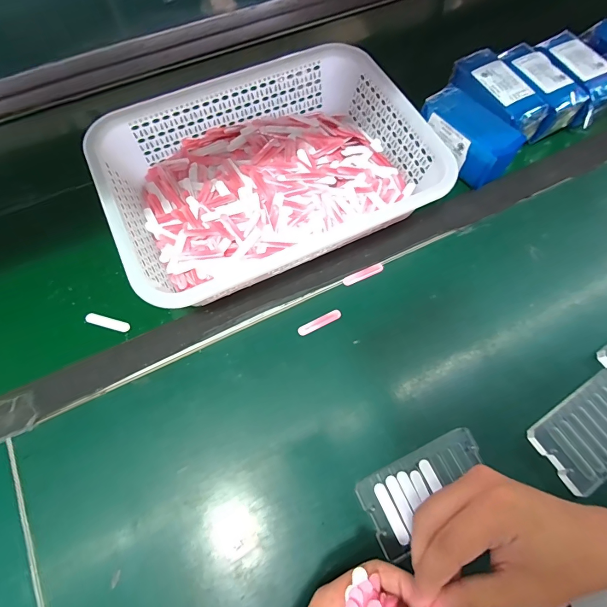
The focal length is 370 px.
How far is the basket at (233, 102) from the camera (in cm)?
44.1
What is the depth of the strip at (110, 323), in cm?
40.9
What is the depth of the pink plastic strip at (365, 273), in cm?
43.1
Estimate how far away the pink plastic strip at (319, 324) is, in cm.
40.7
